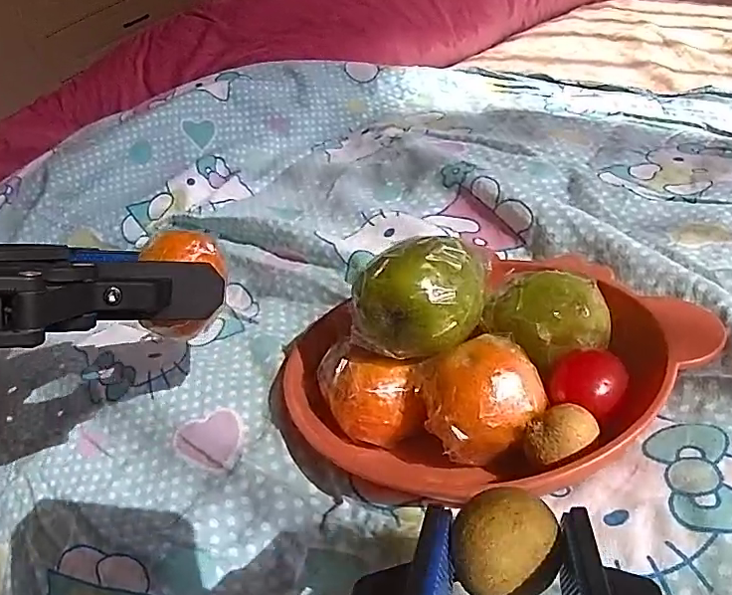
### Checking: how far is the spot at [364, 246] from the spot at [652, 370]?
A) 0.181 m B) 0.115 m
A) 0.181 m

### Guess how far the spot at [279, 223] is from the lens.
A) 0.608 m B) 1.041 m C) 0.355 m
C) 0.355 m

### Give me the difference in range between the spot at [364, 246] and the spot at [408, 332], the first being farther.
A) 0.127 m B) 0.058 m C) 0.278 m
A) 0.127 m

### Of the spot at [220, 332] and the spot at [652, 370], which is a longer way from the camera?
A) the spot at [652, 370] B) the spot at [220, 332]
B) the spot at [220, 332]

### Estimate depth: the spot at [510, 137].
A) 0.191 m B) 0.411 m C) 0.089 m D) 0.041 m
B) 0.411 m

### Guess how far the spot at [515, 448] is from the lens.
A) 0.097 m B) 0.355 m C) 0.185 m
C) 0.185 m

